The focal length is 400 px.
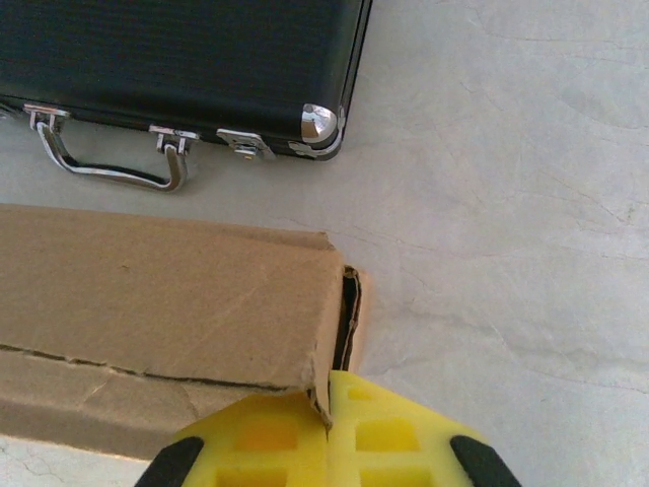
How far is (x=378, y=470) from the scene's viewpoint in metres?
0.06

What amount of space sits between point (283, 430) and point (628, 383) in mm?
250

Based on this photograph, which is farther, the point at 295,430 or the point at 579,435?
the point at 579,435

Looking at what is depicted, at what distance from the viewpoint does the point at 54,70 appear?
225mm

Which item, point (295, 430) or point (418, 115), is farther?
point (418, 115)

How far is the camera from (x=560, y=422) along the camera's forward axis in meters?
0.23

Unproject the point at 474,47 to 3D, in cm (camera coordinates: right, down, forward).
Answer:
(9.9, -12.7, 25.5)

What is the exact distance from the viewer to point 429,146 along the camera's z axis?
0.833ft

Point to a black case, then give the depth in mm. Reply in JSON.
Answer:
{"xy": [173, 62], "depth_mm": 212}

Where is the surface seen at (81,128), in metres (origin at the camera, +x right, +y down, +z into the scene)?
(-0.176, -0.086, 0.291)

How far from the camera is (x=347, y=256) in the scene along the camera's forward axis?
256mm

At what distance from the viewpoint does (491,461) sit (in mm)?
57

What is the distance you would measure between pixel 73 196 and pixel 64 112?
6.2cm

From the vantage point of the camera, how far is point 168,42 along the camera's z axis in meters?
0.21

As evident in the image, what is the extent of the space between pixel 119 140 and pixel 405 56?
8.19 inches

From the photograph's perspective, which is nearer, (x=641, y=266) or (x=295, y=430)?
(x=295, y=430)

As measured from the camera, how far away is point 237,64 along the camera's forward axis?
8.12 inches

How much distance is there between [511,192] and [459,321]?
3.36 inches
